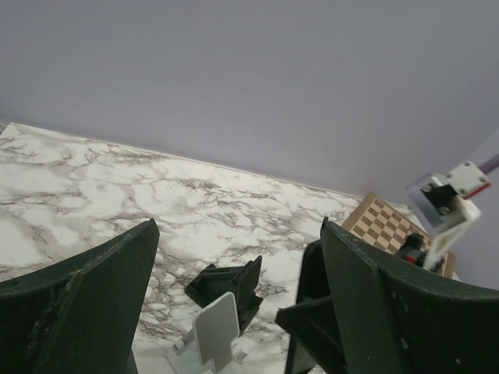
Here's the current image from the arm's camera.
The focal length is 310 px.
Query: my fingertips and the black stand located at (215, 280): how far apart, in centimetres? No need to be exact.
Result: 34 cm
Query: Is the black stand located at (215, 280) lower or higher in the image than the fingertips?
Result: lower
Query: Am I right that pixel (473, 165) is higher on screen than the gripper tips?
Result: yes
